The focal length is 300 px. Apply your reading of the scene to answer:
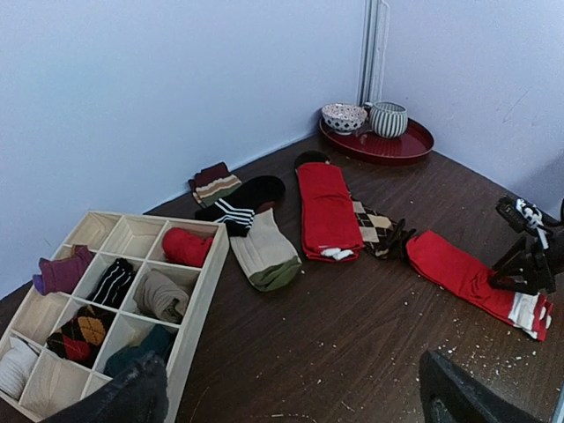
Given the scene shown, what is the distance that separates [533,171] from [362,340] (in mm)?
611

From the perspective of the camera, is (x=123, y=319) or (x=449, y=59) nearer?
(x=123, y=319)

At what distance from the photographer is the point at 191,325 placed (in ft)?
1.026

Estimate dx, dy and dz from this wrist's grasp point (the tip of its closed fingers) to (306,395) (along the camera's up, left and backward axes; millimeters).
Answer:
(-139, -17, -192)

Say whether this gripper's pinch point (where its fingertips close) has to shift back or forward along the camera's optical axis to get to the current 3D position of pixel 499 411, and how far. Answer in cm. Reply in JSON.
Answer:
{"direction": "back", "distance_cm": 4.3}

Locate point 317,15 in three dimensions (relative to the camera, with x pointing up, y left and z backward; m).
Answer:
(0.474, -0.063, -0.573)

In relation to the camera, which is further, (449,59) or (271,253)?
(449,59)

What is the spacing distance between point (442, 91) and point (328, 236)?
0.551 metres

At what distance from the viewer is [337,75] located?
720mm

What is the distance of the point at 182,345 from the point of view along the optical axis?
28.8cm

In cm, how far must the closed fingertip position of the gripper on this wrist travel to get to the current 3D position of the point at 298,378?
24.3

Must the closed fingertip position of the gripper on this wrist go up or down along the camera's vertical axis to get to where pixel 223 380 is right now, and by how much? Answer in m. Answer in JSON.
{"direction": "down", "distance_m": 0.129}

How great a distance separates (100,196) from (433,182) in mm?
656

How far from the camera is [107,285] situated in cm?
34.1

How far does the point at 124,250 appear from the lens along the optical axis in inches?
16.83

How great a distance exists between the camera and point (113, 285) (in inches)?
13.56

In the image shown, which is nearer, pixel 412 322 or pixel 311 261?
pixel 412 322

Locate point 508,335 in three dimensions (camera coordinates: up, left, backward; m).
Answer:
(-0.162, -0.307, -0.318)

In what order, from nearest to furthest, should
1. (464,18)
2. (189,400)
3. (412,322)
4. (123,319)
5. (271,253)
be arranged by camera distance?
(189,400)
(123,319)
(412,322)
(271,253)
(464,18)

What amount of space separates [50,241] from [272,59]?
0.562m

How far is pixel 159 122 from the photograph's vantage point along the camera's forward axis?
18.44 inches

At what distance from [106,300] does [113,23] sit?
40.2cm

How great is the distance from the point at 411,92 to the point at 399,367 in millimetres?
721

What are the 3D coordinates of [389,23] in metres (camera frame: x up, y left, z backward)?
(0.546, -0.274, -0.668)

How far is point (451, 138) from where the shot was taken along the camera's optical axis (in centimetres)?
70.6

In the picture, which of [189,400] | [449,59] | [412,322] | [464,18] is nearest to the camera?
[189,400]

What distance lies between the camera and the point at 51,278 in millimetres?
306
